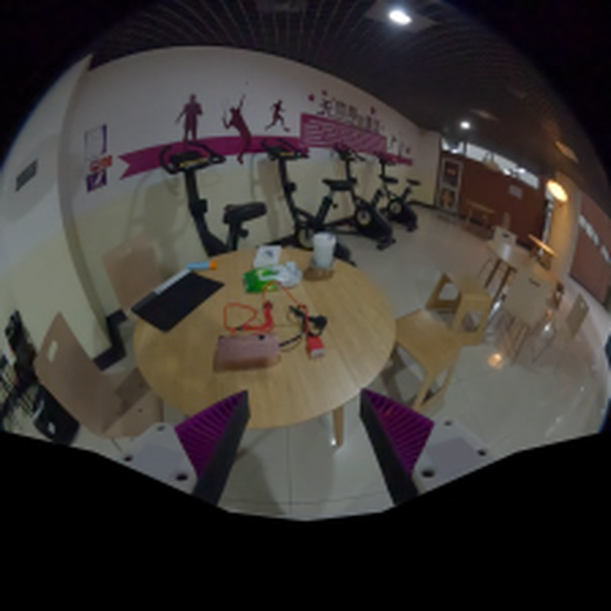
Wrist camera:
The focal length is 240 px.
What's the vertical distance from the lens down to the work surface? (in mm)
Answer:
474
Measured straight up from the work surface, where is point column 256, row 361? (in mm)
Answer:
20
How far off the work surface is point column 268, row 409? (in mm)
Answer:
0
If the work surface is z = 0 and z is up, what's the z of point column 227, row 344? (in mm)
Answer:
32
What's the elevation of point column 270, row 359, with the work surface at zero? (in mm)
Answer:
23
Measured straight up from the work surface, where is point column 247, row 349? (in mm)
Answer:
31
